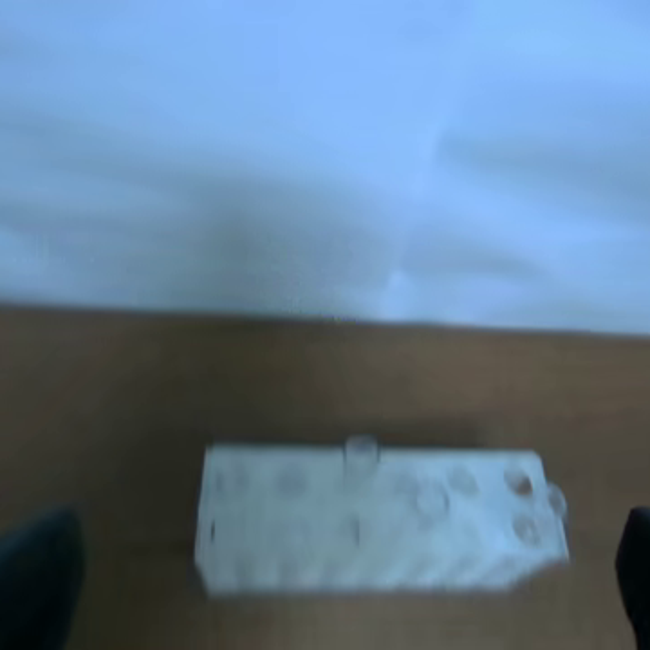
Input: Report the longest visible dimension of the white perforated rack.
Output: 186 mm.
